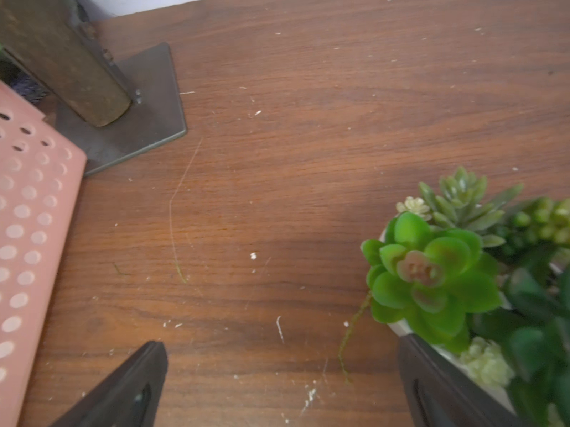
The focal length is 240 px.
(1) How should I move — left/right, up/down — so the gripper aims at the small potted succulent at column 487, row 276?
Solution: 87 mm to the right / 24 mm up
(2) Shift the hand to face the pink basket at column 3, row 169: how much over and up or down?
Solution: 200 mm to the left / 37 mm up
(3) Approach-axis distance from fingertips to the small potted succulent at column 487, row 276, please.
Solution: around 14 mm
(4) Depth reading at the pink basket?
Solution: around 177 mm
